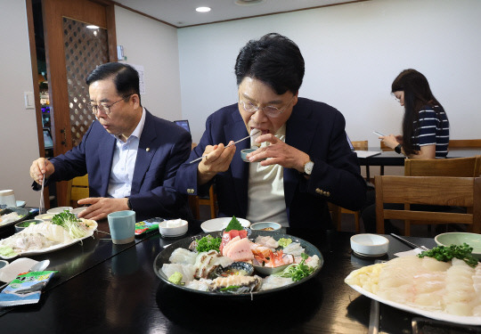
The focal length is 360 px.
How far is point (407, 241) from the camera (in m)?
1.137
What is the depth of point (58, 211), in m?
1.724
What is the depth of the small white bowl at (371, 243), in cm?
105.9
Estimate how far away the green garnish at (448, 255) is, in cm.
86.1
